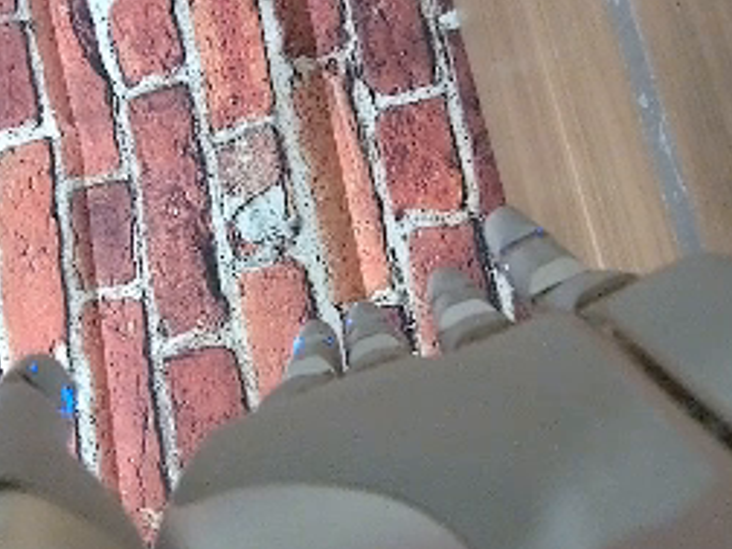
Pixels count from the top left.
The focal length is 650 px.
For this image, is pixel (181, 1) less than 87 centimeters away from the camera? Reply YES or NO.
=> YES
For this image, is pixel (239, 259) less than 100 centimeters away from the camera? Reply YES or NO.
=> YES
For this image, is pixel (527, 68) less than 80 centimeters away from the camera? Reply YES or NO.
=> YES
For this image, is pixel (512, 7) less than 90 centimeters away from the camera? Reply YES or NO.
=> YES
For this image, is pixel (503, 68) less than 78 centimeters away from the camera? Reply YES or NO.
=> YES
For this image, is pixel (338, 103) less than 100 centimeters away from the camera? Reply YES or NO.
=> YES
